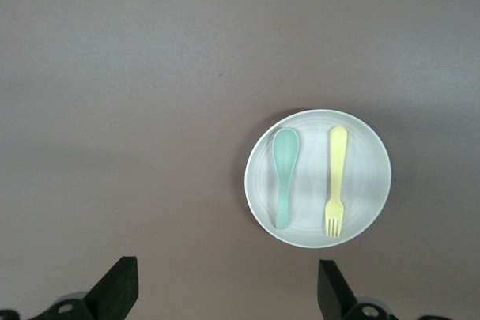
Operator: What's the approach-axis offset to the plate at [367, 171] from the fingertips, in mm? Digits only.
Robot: 272
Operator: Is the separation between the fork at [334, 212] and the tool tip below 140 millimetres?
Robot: nope
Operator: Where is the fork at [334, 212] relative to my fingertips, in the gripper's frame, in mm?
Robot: right 135, down 37, forward 279
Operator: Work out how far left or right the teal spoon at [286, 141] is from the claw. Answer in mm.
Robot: right 63
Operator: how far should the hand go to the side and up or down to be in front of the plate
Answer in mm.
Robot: right 179, up 24
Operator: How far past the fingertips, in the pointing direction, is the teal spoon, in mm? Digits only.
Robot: 258
